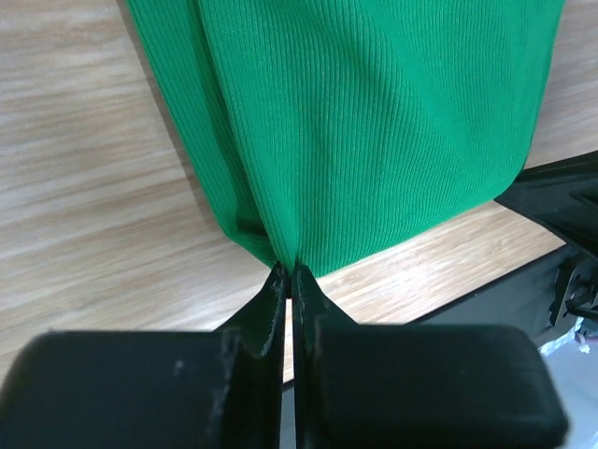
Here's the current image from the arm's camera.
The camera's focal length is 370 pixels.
1. What is the true 3D distance from the spot at pixel x=400, y=101 to the spot at pixel x=567, y=365 (inches)?
16.1 inches.
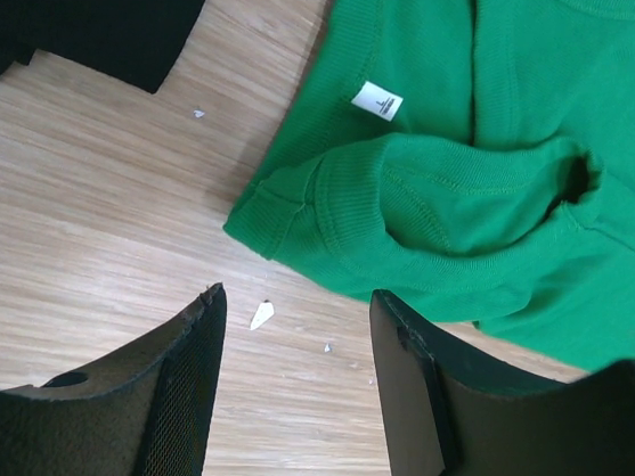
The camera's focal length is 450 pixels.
2. What is the true 3D distance from the spot at pixel x=450, y=370 to the spot at pixel x=602, y=362 (inches)?
13.9 inches.
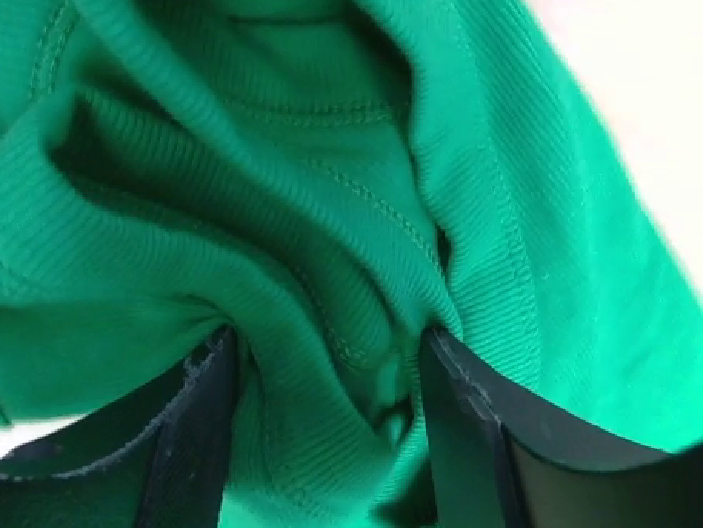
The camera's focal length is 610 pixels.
3. What is the true 3D distance from the spot at pixel x=626, y=100 to the spot at pixel x=237, y=243 (inches)?
4.7 inches.
